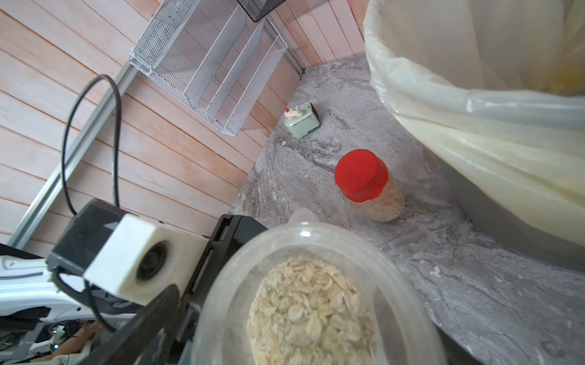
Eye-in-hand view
The red-lidded jar at (366,184): how long, in cm? Digits only.
13.1
From this vantage point, how far off is the red-lidded jar at (366,184), in cm? Digits only.
27.3
